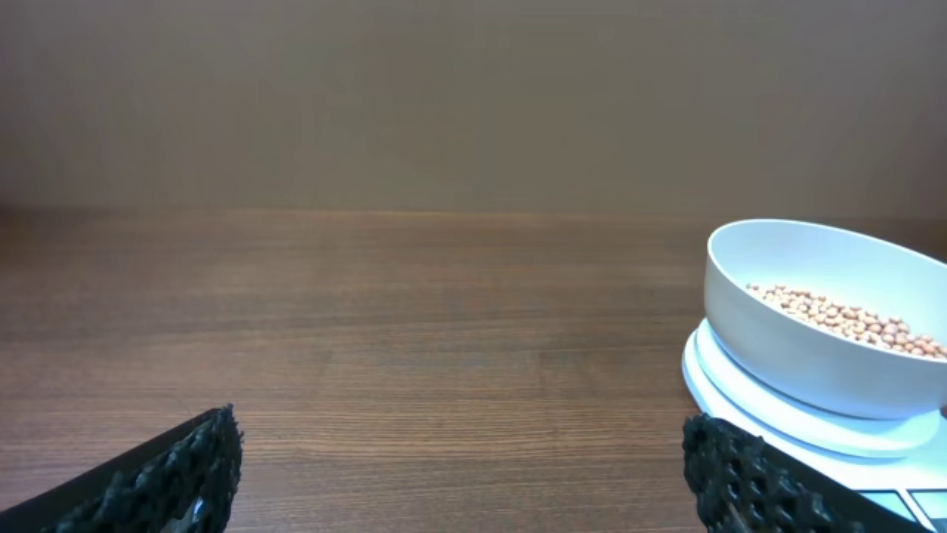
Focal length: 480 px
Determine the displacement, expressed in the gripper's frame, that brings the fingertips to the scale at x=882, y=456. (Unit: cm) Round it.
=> You'd move 23 cm right, 15 cm down and 13 cm forward.
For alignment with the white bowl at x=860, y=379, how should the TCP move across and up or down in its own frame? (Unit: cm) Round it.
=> You'd move 21 cm right and 9 cm down.
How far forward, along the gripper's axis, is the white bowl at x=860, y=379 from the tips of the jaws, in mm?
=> About 132 mm along the axis.
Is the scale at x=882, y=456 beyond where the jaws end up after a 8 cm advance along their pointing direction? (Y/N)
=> Y
